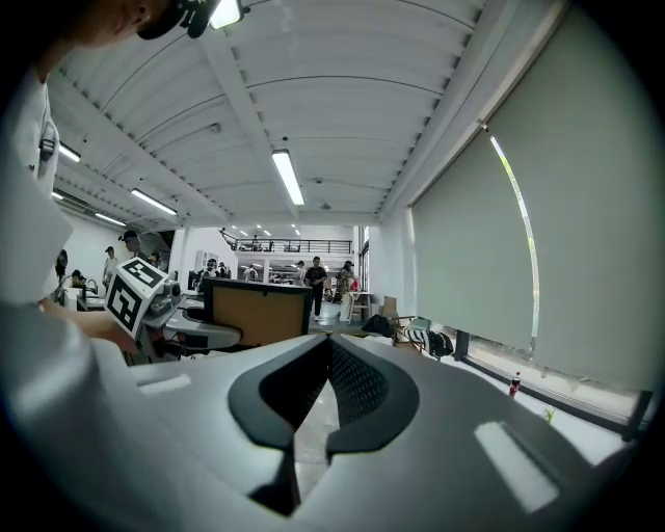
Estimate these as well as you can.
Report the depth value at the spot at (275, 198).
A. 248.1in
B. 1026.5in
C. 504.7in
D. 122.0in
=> D
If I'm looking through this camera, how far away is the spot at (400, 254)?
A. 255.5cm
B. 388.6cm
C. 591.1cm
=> A
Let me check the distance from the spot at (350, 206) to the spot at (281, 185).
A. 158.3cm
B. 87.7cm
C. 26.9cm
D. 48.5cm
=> A
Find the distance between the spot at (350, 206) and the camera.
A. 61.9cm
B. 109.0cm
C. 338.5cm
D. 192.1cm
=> C
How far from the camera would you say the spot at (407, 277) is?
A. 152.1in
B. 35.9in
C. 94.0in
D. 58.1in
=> C
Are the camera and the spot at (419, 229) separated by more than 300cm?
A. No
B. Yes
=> A
